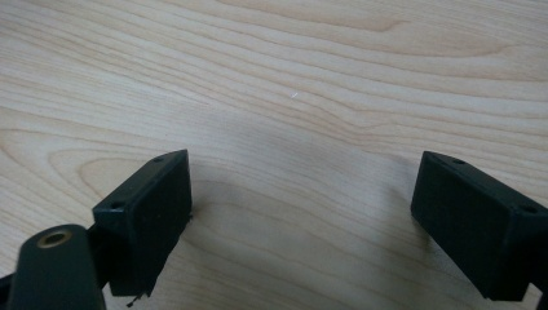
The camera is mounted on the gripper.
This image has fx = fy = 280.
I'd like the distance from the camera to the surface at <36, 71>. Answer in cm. 13.5 cm from the camera.
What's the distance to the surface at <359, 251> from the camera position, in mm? Around 104 mm.
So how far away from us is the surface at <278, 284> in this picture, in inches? Looks like 3.9 in.
